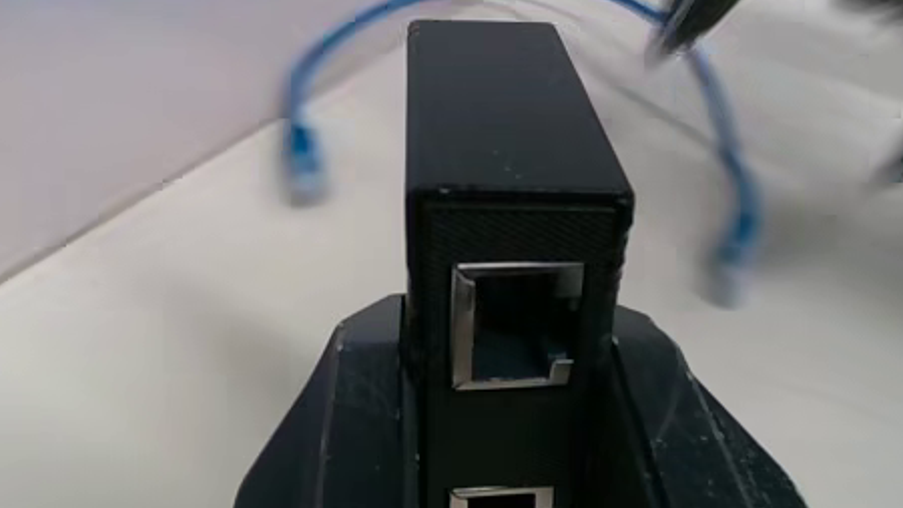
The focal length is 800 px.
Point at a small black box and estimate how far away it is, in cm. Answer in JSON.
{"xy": [520, 197], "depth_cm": 6.7}
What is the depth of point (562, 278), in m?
0.07
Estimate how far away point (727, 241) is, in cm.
25.5
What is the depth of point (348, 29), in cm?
34.6
